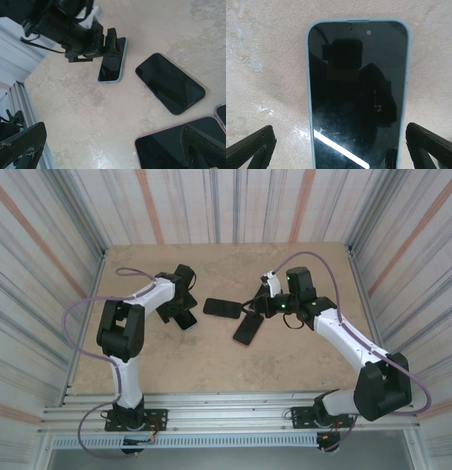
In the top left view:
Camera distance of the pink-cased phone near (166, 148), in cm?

Around 24.3 centimetres.

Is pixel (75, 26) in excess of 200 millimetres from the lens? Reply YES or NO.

YES

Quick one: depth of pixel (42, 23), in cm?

That's 21.0 centimetres.

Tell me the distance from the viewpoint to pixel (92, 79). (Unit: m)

It's 0.422 metres away.

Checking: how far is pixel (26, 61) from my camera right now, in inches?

Depth: 26.5 inches.

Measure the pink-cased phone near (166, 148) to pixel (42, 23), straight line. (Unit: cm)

Looks like 28.9 centimetres.

